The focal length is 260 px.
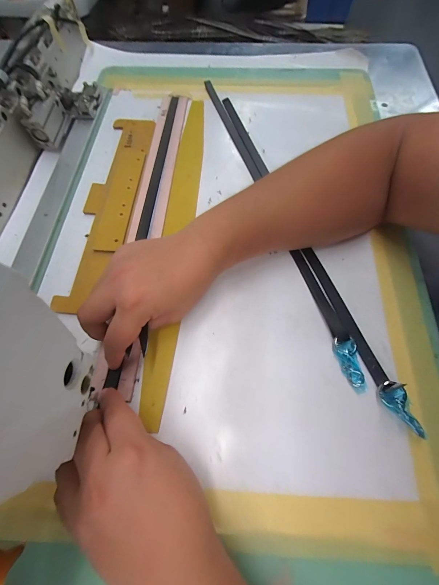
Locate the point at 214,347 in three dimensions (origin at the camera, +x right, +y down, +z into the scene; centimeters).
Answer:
(-0.5, 5.8, 27.4)

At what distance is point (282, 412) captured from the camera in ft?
0.833

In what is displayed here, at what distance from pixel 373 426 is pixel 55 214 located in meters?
0.435

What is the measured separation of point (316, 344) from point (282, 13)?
1.740m

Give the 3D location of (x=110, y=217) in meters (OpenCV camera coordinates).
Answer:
(-0.140, -0.096, 0.334)

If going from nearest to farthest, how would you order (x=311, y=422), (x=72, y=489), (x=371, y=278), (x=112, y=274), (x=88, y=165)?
(x=72, y=489) < (x=112, y=274) < (x=311, y=422) < (x=371, y=278) < (x=88, y=165)

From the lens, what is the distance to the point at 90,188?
361 millimetres

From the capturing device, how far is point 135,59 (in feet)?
1.620

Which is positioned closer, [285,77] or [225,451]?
[225,451]

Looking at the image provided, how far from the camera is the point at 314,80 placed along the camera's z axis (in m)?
0.456

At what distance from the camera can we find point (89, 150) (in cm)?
39.0

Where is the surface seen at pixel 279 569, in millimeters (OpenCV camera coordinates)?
(47, 216, 202)

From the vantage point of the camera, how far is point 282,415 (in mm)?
253

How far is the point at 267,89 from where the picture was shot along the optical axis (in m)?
0.452

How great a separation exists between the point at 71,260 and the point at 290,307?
271 millimetres

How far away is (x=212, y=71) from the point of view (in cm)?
46.3

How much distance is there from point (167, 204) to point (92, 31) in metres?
1.101

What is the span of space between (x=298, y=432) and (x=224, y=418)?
0.071 meters

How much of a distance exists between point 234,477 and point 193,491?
0.047 metres

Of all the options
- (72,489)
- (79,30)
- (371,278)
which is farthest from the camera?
(79,30)

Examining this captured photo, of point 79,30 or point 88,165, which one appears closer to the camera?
point 88,165

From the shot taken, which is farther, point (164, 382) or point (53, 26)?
point (53, 26)

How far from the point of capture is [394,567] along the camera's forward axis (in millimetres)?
203
